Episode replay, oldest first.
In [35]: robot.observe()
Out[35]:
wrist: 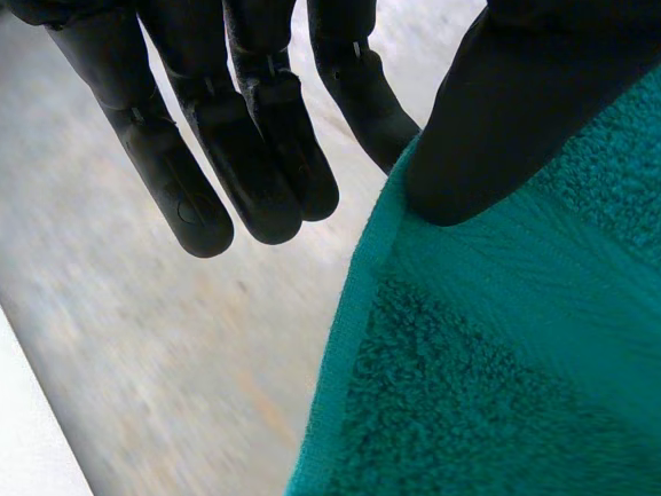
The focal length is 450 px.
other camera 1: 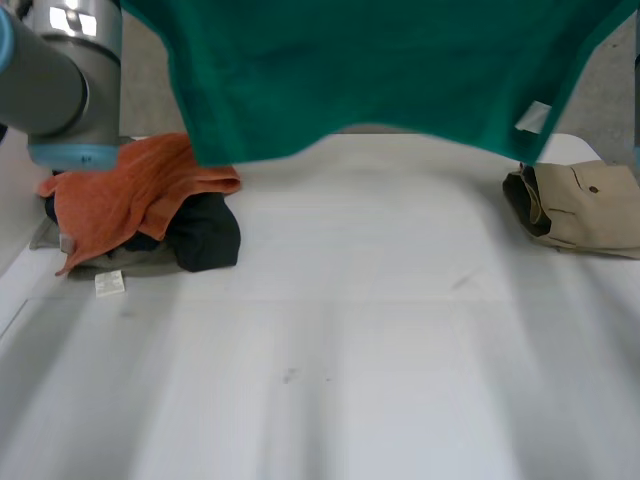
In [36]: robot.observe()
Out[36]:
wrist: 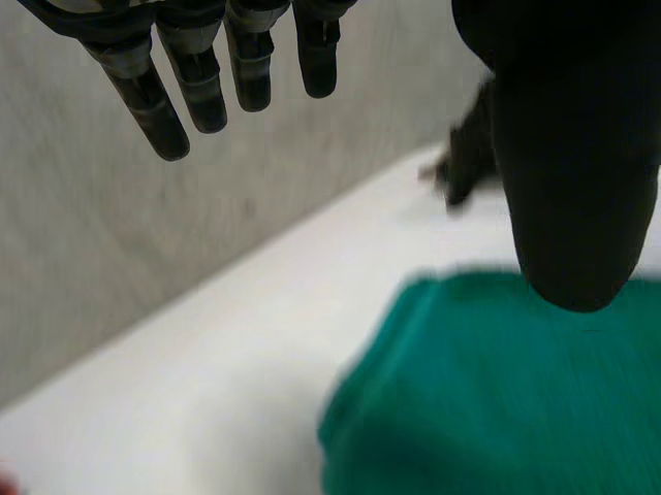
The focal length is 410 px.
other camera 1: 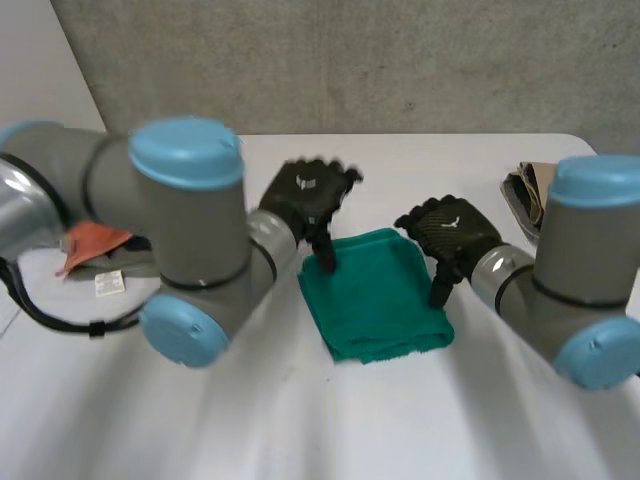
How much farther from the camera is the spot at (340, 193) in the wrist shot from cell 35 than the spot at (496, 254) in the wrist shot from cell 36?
24.0 cm.

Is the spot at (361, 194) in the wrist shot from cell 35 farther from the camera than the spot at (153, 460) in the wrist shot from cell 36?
Yes.

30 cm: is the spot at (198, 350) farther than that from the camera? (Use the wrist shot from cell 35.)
Yes.

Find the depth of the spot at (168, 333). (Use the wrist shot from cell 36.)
About 52.1 cm.

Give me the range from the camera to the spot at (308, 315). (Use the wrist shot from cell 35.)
About 56.0 cm.

